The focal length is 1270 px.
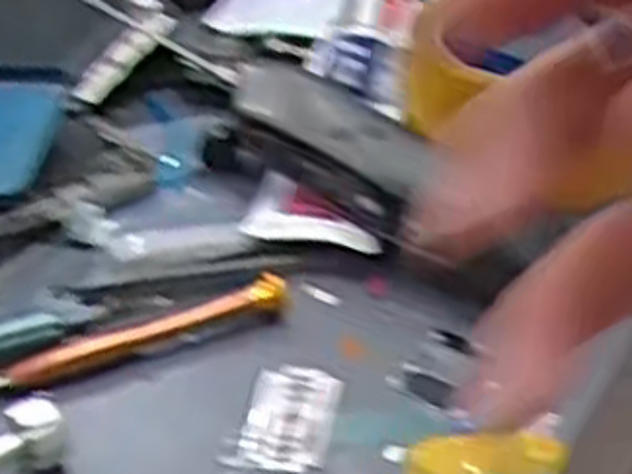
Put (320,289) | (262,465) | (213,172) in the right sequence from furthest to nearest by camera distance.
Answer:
1. (213,172)
2. (320,289)
3. (262,465)

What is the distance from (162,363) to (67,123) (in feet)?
0.443

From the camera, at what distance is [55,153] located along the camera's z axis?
0.458 meters

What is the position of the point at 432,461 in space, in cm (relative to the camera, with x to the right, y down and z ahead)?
(3.3, 6.3, 35.4)

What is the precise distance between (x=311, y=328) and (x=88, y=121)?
0.143 meters

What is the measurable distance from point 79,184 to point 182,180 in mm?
38

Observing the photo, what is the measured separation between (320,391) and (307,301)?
0.043 m

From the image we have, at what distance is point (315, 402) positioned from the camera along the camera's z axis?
1.215ft

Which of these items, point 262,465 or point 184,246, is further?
point 184,246

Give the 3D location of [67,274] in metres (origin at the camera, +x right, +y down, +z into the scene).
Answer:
(-0.081, 0.012, 0.416)

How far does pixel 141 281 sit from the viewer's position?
16.01 inches

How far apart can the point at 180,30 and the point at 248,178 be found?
101 millimetres

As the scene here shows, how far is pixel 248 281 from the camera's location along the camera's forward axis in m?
0.406

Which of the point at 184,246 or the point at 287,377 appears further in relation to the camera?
the point at 184,246

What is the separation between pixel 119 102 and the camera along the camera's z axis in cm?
51.9

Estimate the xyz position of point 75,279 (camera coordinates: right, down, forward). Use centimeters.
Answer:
(-7.8, 1.4, 41.2)

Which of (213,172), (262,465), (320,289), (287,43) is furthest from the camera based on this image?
(287,43)

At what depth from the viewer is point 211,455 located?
352 millimetres

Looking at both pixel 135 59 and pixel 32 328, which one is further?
pixel 135 59

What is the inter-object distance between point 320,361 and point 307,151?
85mm

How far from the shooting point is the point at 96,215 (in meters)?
0.436

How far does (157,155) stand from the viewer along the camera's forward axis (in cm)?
47.8

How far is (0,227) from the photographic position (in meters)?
0.430
